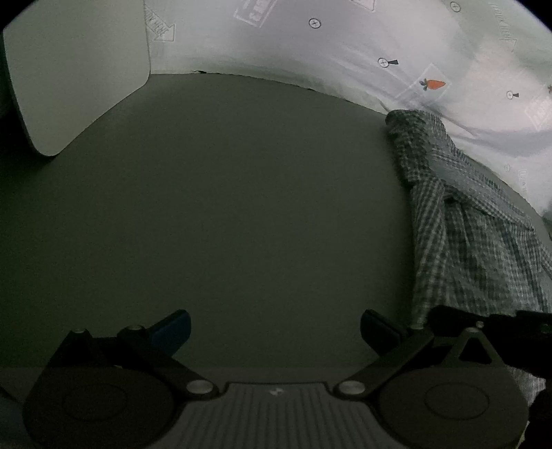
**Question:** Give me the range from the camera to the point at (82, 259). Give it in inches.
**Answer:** 8.2 inches

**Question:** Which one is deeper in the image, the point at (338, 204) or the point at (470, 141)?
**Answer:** the point at (470, 141)

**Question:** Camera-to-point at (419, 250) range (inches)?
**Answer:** 11.1 inches

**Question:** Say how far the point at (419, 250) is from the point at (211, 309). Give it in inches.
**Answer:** 9.6 inches

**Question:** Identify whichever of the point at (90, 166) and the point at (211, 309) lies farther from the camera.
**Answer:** the point at (90, 166)

